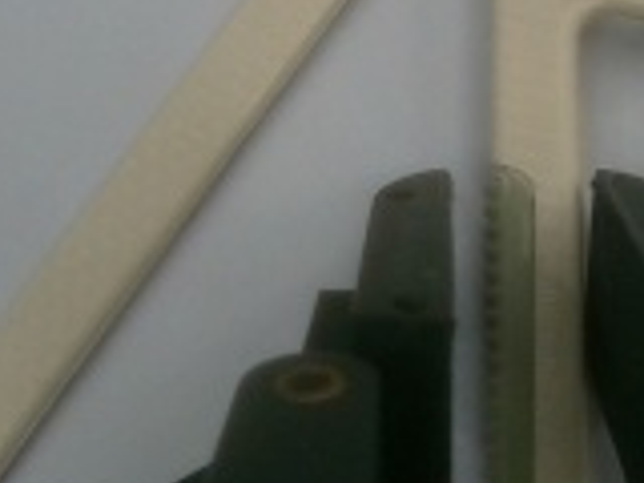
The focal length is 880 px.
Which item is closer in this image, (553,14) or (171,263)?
(553,14)

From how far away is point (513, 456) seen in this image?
0.282ft

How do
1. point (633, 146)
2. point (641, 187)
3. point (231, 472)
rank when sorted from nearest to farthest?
1. point (231, 472)
2. point (641, 187)
3. point (633, 146)

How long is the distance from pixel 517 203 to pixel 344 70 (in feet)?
0.122

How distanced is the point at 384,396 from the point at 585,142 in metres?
0.040

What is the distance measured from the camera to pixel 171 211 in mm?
117

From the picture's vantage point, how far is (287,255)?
11.5 cm

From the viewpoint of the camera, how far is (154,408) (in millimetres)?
114

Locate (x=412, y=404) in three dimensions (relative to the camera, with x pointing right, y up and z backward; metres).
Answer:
(0.008, -0.013, -0.071)

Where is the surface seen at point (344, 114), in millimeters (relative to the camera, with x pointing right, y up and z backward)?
(3, 17, -117)

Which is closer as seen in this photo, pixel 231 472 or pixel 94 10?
pixel 231 472

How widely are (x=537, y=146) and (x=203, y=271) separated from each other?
48 mm

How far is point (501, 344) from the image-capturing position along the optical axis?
0.088 m

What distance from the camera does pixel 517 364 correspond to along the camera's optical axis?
8.7cm

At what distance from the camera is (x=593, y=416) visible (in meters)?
0.087

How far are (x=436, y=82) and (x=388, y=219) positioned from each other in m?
0.023

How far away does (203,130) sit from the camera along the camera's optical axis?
11.8cm
